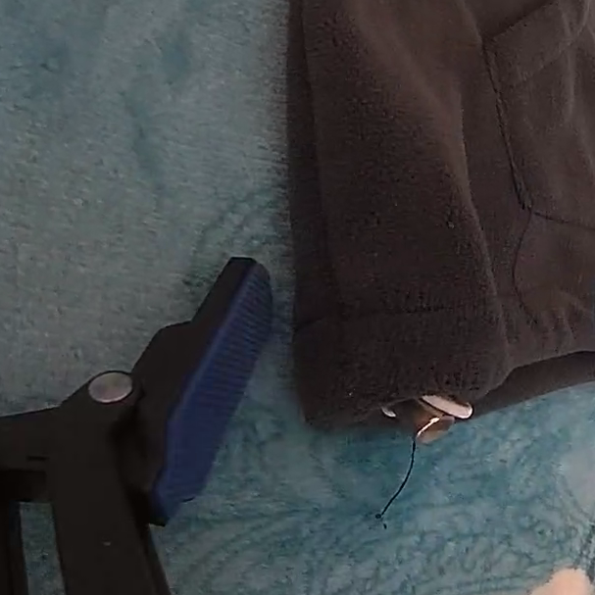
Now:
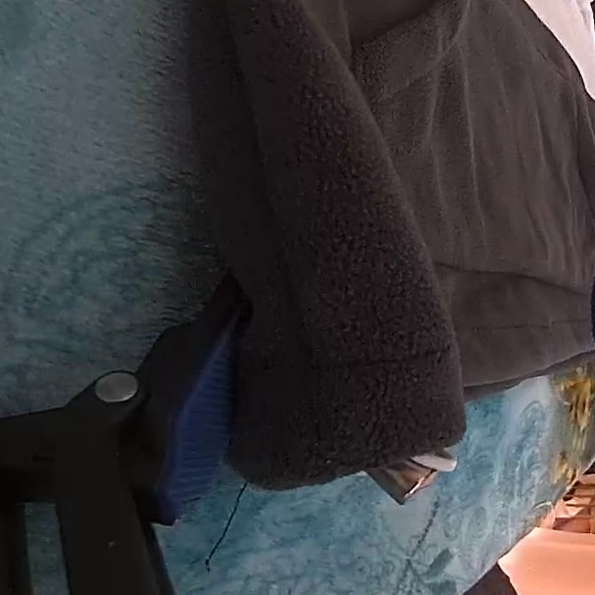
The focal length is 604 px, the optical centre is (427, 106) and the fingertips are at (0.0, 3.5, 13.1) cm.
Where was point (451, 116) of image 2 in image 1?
[592, 93]
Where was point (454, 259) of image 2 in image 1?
out of view
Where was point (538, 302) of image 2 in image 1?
out of view
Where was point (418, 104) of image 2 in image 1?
[554, 84]
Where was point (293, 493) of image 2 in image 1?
[464, 450]
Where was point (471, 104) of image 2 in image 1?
out of view
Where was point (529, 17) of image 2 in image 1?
out of view
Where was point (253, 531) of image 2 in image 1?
[428, 486]
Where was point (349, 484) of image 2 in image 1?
[527, 445]
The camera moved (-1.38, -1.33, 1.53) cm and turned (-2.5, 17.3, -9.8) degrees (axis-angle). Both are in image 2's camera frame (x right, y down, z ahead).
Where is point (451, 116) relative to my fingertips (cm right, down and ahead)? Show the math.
In image 1: (592, 93)
Lens distortion: too large to triangulate
Depth by eye: about 19.8 cm
Right of the camera = (x - centre x) * depth / focal length = (451 - 427) * 19.8 / 604 = 0.8 cm
Down from the camera = (y - centre y) * depth / focal length = (116 - 106) * 19.8 / 604 = 0.3 cm
From the fingertips = (right, down, depth) - fingertips = (0.8, 0.3, 19.8) - (0.0, 3.5, 13.1) = (0.8, -3.2, 6.7) cm
Is that point where the fingertips would close? no
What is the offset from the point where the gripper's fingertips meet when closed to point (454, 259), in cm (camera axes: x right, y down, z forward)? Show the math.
In image 1: out of view, so can't triangulate
Depth by eye: about 18.7 cm
Right of the camera = (x - centre x) * depth / focal length = (454 - 427) * 18.7 / 604 = 0.8 cm
Down from the camera = (y - centre y) * depth / focal length = (259 - 106) * 18.7 / 604 = 4.7 cm
From the fingertips = (right, down, depth) - fingertips = (0.8, 4.7, 18.7) - (0.0, 3.5, 13.1) = (0.8, 1.2, 5.6) cm
Is that point where the fingertips would close? no
